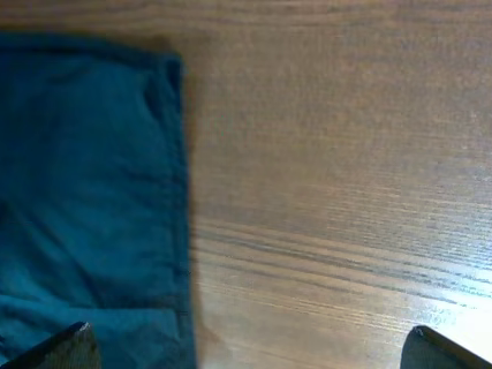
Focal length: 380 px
(1) What lateral offset separates the navy cloth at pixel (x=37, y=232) from the gripper's fingertips? No need to be exact.
Solution: 180 mm left
(2) The navy cloth: how far in front of the fingers, along the direction the hand points? No need to be exact.
Solution: Approx. 203 mm
